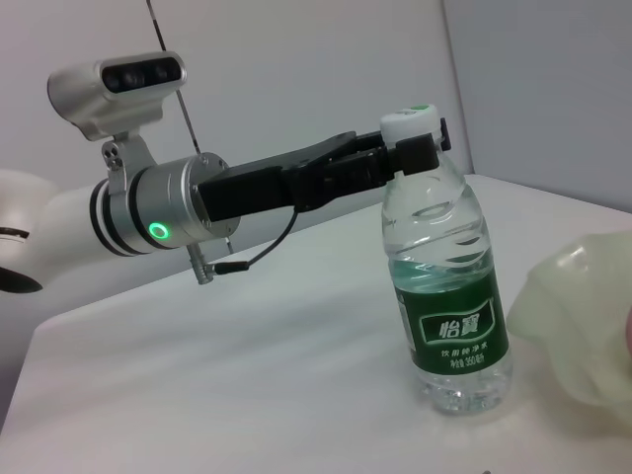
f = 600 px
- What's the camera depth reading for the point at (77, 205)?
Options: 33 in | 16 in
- 16 in
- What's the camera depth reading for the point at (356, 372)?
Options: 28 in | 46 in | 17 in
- 17 in
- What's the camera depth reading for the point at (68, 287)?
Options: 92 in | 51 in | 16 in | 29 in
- 29 in
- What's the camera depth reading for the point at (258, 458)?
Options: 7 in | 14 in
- 14 in
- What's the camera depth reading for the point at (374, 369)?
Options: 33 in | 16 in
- 16 in
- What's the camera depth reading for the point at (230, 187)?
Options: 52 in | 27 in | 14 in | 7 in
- 14 in
